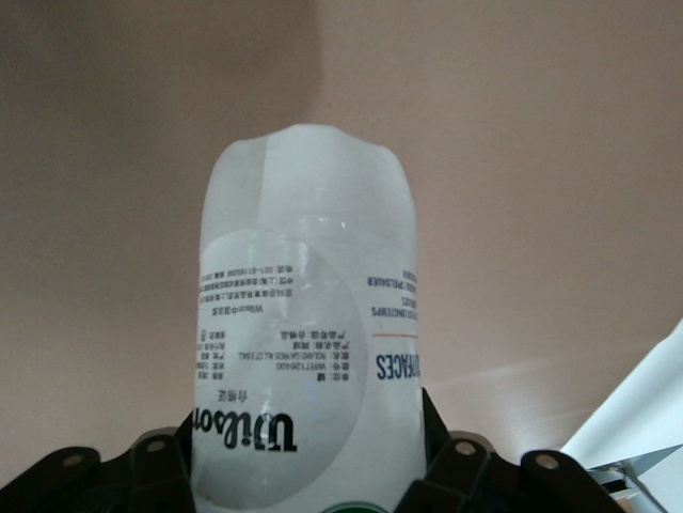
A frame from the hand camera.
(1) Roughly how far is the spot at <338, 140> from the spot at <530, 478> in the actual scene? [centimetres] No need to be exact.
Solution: 10 cm.
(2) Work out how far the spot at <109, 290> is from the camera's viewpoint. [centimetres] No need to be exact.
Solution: 27 cm.
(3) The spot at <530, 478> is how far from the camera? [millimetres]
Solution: 99 mm.
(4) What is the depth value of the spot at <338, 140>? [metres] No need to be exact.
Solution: 0.12 m.
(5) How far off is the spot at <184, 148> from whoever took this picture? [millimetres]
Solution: 215 mm.
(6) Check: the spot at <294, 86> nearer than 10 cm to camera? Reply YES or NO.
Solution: NO.
